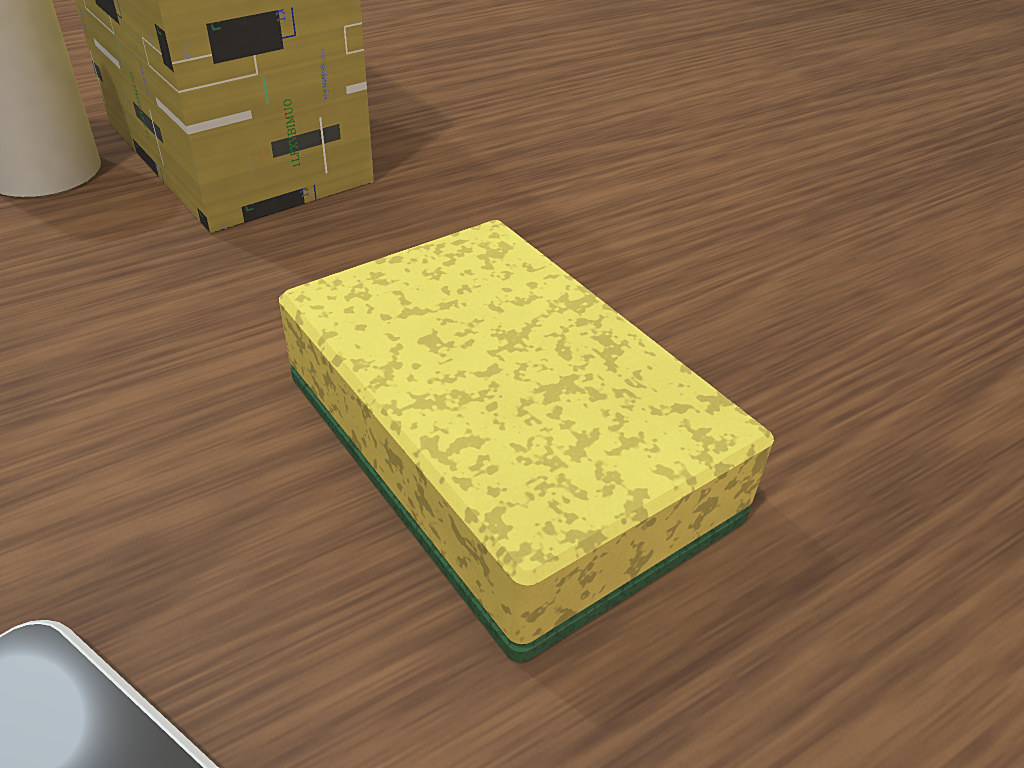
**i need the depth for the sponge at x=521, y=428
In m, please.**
0.195 metres.

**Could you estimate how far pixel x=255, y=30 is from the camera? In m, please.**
0.275 metres.

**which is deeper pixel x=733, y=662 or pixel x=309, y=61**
Pixel x=309, y=61.

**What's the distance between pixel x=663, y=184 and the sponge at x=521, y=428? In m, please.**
0.185 metres.

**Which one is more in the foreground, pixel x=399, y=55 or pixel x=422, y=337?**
Pixel x=422, y=337.

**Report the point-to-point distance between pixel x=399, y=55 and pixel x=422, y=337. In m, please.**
0.267 metres.

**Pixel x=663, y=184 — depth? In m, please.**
0.346 metres.

